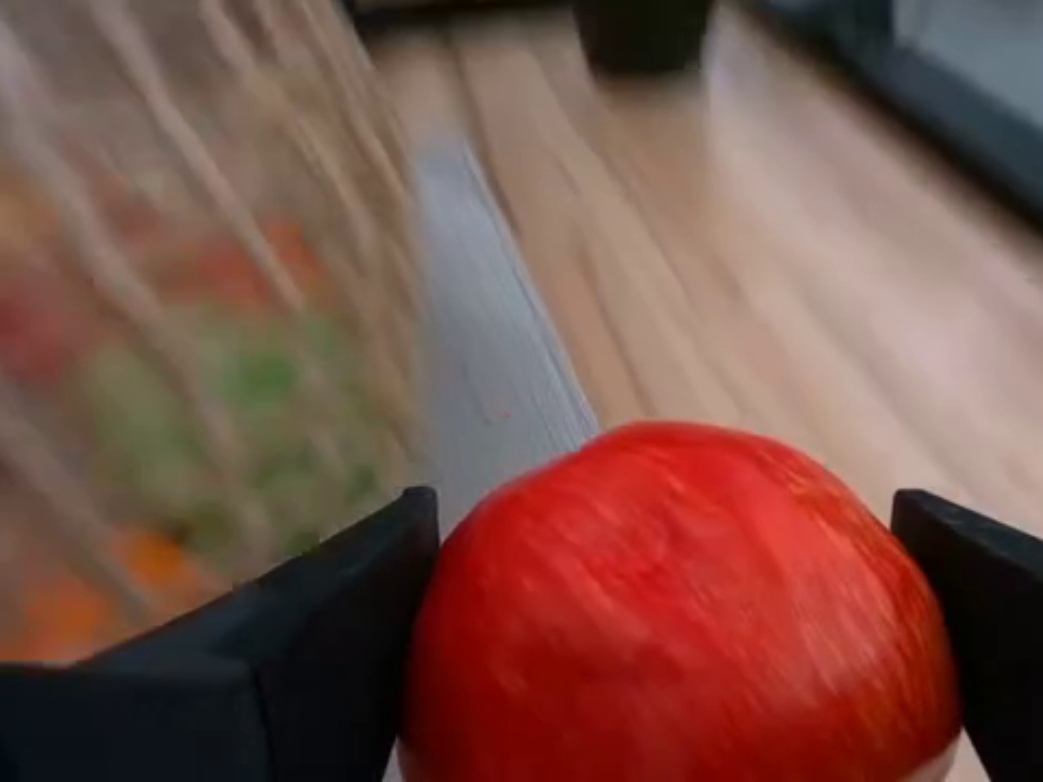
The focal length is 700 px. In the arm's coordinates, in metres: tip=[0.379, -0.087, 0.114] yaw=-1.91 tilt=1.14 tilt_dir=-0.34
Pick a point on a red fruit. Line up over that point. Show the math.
Red fruit: pixel (681, 622)
Going straight down, the gripper lands at: (678, 518)
Gap right in the image ≈ -0.003 m
Gap up in the image ≈ -0.028 m
Image right, in the arm's axes = (cos(yaw), sin(yaw)) = (cos(-1.91), sin(-1.91)) = (-0.333, -0.943)
Image up, in the arm's axes = (-sin(yaw), cos(yaw)) = (0.943, -0.333)
Move = gap right × image right + gap up × image up = -0.003 × (-0.333, -0.943) + (-0.028) × (0.943, -0.333) = (-0.025, 0.012) m
New position = tip + move = (0.379, -0.087) + (-0.025, 0.012) = (0.354, -0.075) m
Distance to move = √((-0.025)² + 0.012²) = 0.028 m
Lined up before the move (within 0.02 m)? 0.028 ≥ 0.02, so no
